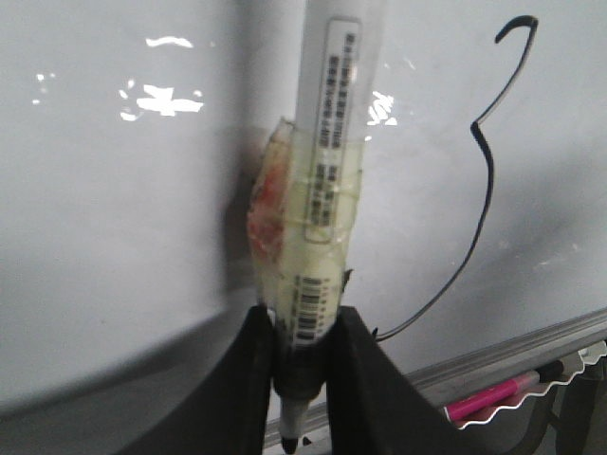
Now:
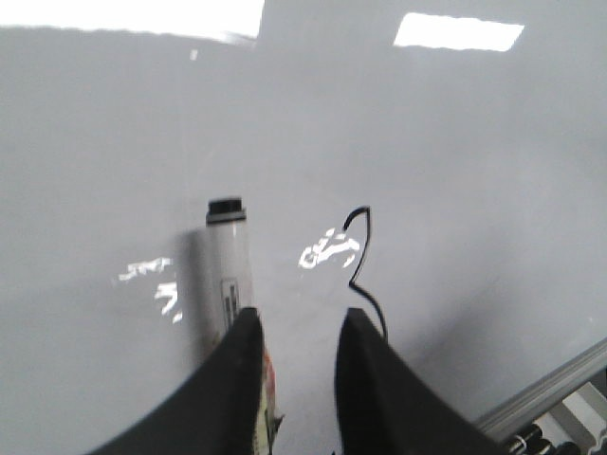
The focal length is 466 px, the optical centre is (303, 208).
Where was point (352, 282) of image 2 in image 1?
[476, 123]
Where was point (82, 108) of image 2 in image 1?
out of view
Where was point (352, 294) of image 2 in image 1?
[469, 141]
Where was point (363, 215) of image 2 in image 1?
[526, 30]
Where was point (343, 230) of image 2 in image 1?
[494, 43]
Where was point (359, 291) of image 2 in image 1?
[480, 140]
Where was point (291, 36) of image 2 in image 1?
out of view
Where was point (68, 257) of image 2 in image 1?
out of view
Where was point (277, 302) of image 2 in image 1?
[376, 118]
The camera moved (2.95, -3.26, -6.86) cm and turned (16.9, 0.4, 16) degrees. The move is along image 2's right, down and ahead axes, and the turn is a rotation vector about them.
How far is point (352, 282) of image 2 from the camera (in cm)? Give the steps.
In image 1: (476, 123)
Lens distortion: small
Corrected for the turn = (476, 123) rotated by (-16.9, -0.4, -16) degrees = (458, 217)
Disparity in x = 458 - 352 = 106 px
Pixels from centre = 458 - 303 = 155 px
Depth = (focal length × move right - pixels from centre × move ahead) / disparity = (466 × 2.95 - 155 × (-6.86)) / 106 = (1374.7 - (-1063.3)) / 106 = 2438 / 106 = 23.0 cm
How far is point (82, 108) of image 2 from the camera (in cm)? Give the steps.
In image 1: out of view, so can't triangulate
Estimated depth ≈ 16.6 cm
